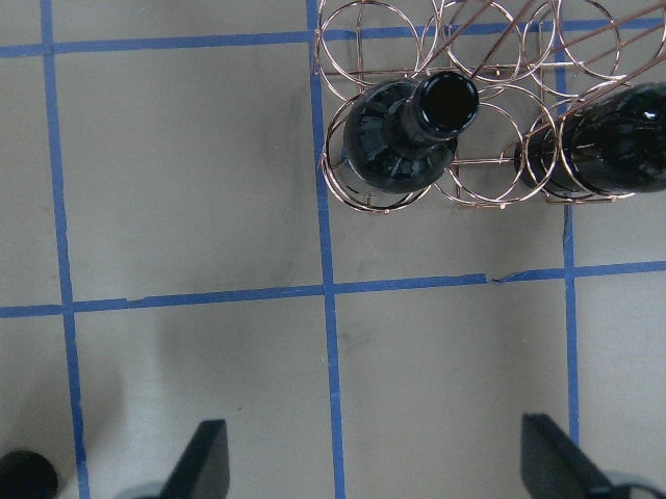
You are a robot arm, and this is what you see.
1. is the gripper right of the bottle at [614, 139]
No.
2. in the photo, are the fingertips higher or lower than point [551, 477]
Higher.
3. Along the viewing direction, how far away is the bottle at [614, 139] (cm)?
Around 30.3 centimeters.
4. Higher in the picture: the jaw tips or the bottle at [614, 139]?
The bottle at [614, 139].
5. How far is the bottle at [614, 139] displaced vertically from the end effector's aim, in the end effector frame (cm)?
Up: 11.5 centimeters.
